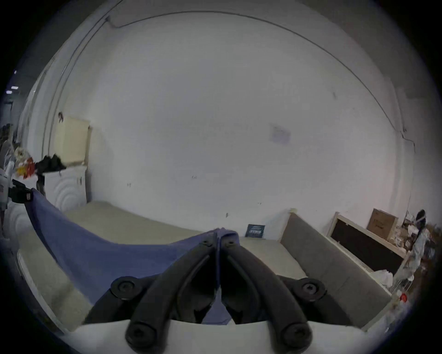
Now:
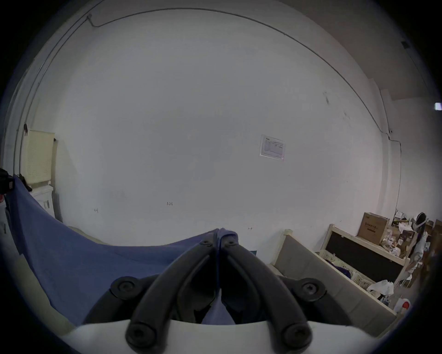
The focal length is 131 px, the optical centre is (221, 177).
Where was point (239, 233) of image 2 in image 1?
[250, 207]
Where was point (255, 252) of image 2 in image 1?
[263, 227]
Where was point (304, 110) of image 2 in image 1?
[309, 105]
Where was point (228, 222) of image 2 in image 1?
[241, 195]
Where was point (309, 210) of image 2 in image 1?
[314, 194]
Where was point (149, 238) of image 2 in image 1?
[175, 207]
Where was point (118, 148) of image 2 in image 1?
[154, 133]
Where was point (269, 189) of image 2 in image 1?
[276, 170]
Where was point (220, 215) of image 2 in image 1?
[235, 189]
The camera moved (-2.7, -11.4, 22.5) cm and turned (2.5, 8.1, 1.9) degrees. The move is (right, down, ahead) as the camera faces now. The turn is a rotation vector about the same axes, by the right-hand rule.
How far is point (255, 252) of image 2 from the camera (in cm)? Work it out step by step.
In image 1: (263, 227)
Lens distortion: too large to triangulate
Depth by eye: about 98.2 cm
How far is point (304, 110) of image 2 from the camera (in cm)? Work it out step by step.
In image 1: (309, 105)
Lens distortion: too large to triangulate
Depth by eye: about 95.1 cm
